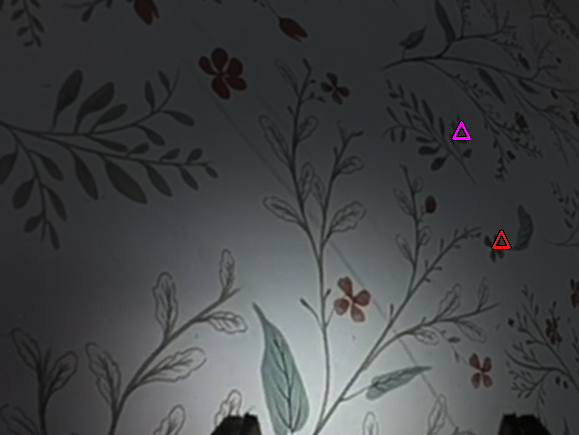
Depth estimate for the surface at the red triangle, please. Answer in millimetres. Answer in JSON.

{"answer_mm": 227}

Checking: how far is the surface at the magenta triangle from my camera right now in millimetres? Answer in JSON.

{"answer_mm": 237}

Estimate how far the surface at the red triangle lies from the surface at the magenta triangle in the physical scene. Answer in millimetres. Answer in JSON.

{"answer_mm": 50}

